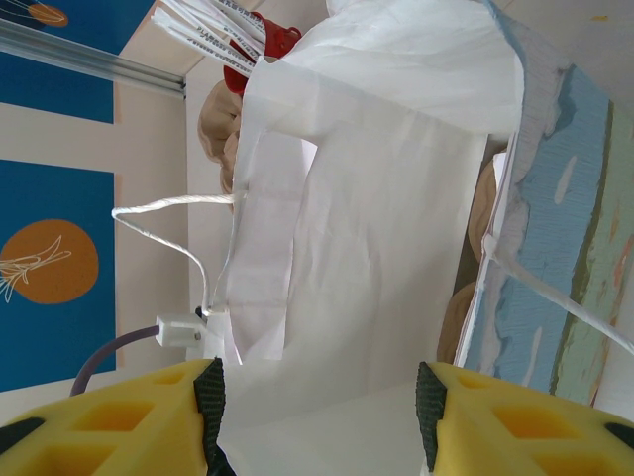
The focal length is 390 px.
how far till the fingertips are even with the white bag paper at 376,197
17.8 centimetres.
Tell me the sideways offset of the white bag paper at 376,197 relative to the end effector.
3.8 centimetres right.
